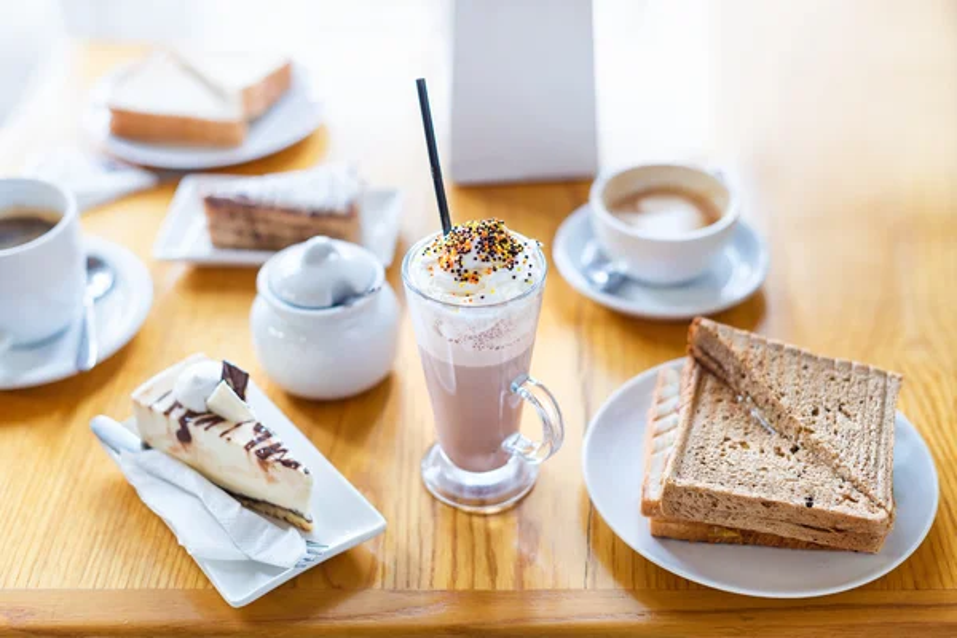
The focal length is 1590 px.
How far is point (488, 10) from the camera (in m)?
1.19
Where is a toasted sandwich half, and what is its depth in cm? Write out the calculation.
Pixel: (756, 474)
Edges: (677, 429), (881, 544)
Span in pixels = √((881 − 677)² + (544 − 429)²) = 234 px
Physical span ≈ 13.6 cm
Depth = focal length × physical span / span in pixels = 1590 × 13.6 / 234 = 92.4 cm
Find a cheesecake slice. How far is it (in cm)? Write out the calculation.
Pixel: (222, 437)
Edges: (153, 377), (311, 517)
Span in pixels = √((311 − 153)² + (517 − 377)²) = 211 px
Physical span ≈ 12.6 cm
Depth = focal length × physical span / span in pixels = 1590 × 12.6 / 211 = 94.9 cm
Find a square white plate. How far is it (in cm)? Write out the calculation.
Pixel: (327, 514)
Edges: (238, 606), (324, 456)
Span in pixels = √((324 − 238)² + (606 − 456)²) = 173 px
Physical span ≈ 10.2 cm
Depth = focal length × physical span / span in pixels = 1590 × 10.2 / 173 = 93.7 cm
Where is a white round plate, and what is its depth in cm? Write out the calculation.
Pixel: (742, 560)
Edges: (586, 477), (914, 547)
Span in pixels = √((914 − 586)² + (547 − 477)²) = 335 px
Physical span ≈ 19.7 cm
Depth = focal length × physical span / span in pixels = 1590 × 19.7 / 335 = 93.5 cm
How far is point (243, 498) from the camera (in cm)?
95.6
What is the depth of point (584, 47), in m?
1.21
